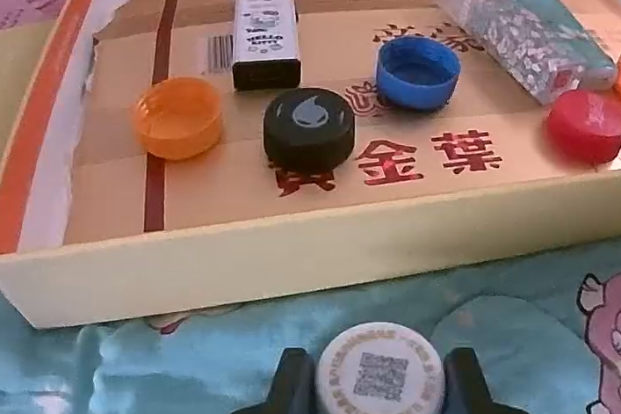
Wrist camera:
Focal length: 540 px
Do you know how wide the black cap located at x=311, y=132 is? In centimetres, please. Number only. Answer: 2.8
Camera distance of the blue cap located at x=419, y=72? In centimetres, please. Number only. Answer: 19.5
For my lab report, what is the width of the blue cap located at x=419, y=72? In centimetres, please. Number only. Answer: 3.0
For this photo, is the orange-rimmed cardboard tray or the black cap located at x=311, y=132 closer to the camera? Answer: orange-rimmed cardboard tray
